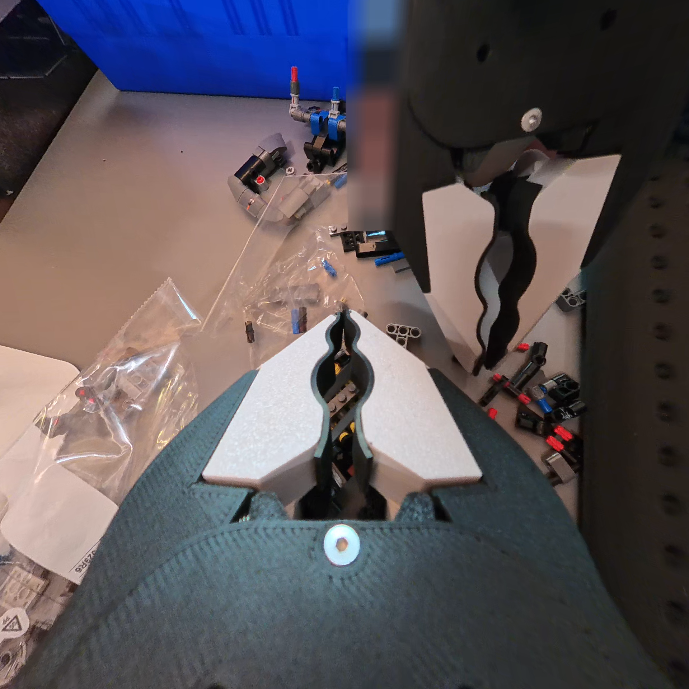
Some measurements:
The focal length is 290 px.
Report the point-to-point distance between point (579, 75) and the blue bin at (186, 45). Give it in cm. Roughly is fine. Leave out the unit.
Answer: 32
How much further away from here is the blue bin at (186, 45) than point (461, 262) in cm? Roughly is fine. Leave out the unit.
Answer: 14
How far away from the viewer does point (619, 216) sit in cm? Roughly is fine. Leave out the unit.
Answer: 10
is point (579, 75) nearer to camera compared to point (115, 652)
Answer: no
